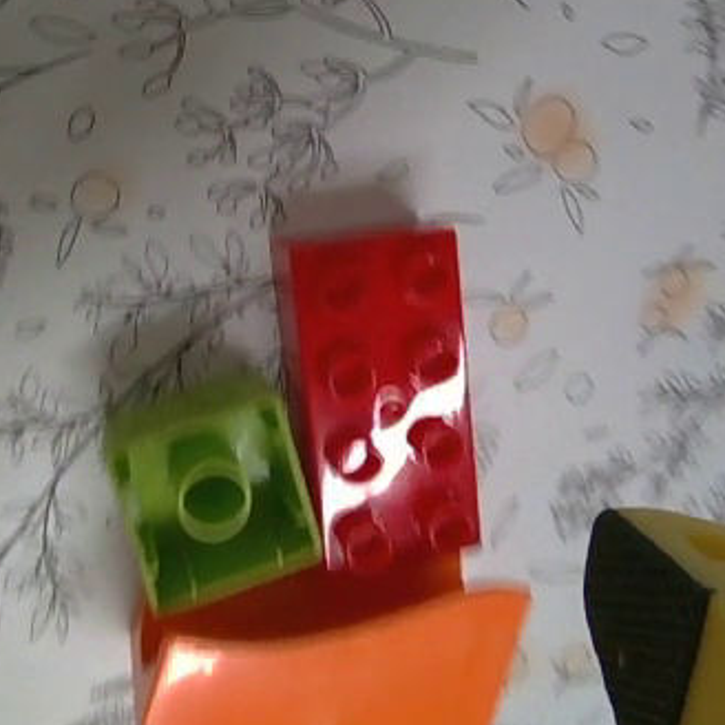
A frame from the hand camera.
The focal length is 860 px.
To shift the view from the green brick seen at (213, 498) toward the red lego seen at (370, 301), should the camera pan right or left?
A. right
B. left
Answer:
A
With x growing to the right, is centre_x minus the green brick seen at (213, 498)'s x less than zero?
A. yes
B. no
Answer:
B
